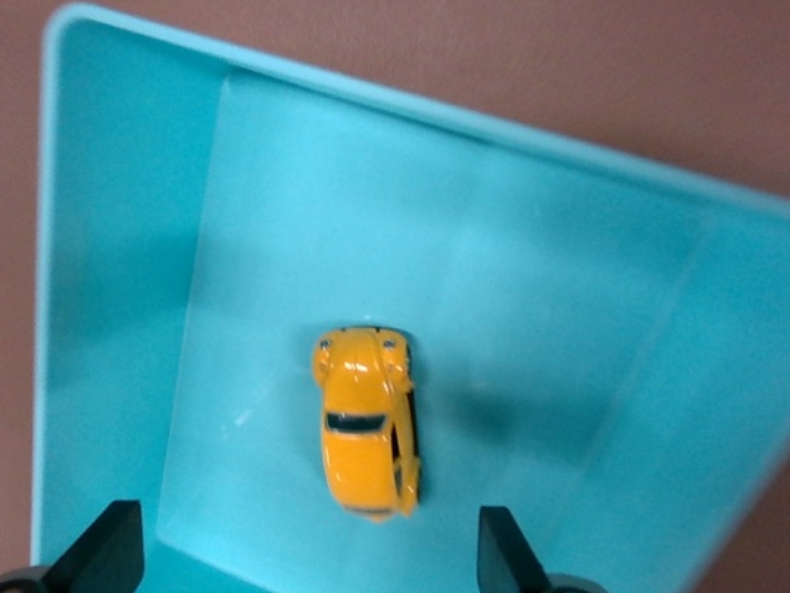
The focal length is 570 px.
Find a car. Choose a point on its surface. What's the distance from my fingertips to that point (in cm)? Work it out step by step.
Where the fingertips would meet: at (311, 538), depth ≈ 16.4 cm
Car: at (361, 361), depth ≈ 27.1 cm
Forward = object depth - fingertip depth = 27.1 - 16.4 = 10.7 cm
Right of the fingertips ≈ 1.7 cm
Down from the fingertips ≈ -4.4 cm
Distance = √(forward² + right² + down²) = √(10.7² + 1.7² + (-4.4)²) = 11.7 cm
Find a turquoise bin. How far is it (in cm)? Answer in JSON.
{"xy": [602, 308], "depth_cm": 24.9}
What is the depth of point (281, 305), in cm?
29.6
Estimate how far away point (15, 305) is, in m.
0.339
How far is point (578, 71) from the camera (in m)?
0.222
